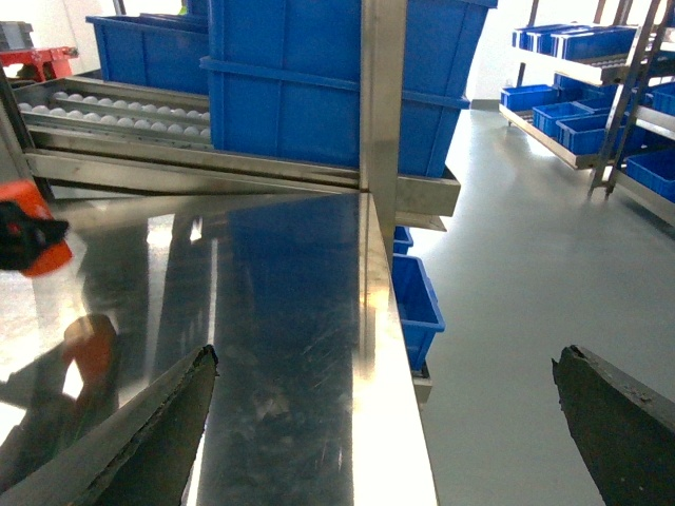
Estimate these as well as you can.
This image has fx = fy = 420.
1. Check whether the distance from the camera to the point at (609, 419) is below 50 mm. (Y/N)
N.
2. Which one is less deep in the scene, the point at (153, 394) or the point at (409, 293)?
The point at (153, 394).
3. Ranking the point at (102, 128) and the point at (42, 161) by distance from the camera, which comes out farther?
The point at (102, 128).
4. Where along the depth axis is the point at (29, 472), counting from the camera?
293 mm.
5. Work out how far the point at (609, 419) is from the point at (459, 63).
755 mm.
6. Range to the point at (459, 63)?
722 mm.
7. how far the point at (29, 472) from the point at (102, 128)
827 mm.
